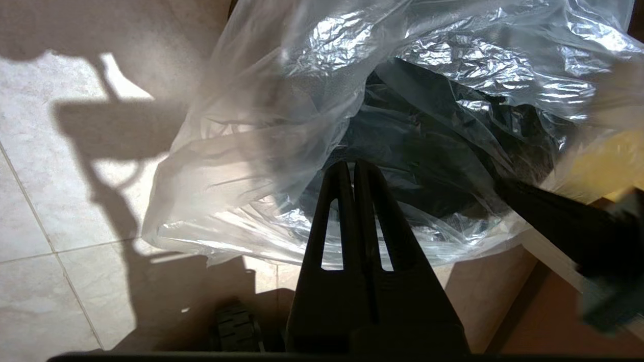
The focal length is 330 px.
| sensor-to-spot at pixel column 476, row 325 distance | 42 inches |
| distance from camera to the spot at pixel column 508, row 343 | 43 inches |
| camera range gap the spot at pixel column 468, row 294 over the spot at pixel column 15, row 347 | 18 inches |
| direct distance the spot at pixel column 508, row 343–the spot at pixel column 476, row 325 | 5 inches |
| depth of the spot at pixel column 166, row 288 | 21 inches |
